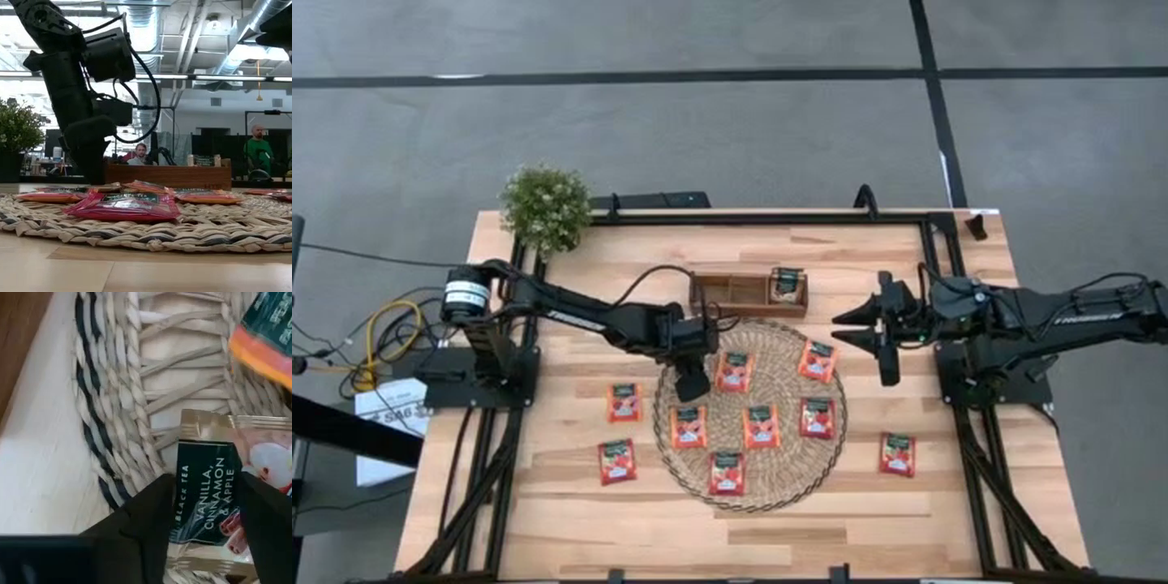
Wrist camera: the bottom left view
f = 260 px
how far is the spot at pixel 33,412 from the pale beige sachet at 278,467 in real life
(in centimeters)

9.6 cm

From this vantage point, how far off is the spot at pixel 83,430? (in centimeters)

10.7 cm

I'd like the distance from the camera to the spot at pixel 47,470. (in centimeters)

11.3 cm

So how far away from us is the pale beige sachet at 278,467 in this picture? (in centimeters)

8.5 cm

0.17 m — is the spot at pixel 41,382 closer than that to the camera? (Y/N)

Y

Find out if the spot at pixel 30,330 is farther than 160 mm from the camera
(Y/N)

N

